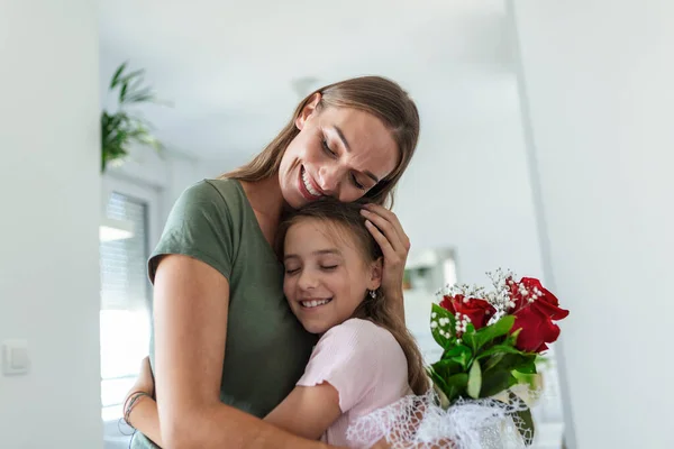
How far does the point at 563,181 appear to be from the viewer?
8.14 feet

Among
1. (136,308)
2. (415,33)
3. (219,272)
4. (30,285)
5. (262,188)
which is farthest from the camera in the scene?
(136,308)

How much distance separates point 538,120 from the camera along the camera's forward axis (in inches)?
101

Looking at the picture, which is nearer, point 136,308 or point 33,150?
point 33,150

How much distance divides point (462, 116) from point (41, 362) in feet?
11.8

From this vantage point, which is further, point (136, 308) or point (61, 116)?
point (136, 308)

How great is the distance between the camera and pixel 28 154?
2043mm

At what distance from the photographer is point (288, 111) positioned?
445 centimetres

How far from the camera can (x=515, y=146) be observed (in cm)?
509

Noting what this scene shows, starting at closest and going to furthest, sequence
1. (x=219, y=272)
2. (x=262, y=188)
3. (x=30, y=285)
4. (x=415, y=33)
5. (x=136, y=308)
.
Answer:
(x=219, y=272) → (x=262, y=188) → (x=30, y=285) → (x=415, y=33) → (x=136, y=308)

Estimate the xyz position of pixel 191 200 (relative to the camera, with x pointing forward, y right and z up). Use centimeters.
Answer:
(101, -23, 4)

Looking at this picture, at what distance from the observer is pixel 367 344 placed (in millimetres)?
1010

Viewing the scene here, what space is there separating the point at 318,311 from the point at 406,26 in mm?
2573

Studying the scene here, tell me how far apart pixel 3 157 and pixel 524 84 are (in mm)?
1948

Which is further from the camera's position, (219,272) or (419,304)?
(419,304)

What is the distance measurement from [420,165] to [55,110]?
138 inches

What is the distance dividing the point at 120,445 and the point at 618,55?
2.94m

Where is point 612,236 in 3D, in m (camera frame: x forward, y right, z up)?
(2.39, 1.02, -0.04)

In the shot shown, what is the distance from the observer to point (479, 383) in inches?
38.0

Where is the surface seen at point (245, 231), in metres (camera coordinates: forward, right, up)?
(1.07, -0.15, -0.01)

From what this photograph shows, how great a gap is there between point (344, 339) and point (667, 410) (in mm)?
1763

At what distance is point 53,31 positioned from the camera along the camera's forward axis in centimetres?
222

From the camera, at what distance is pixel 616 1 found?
8.10 feet
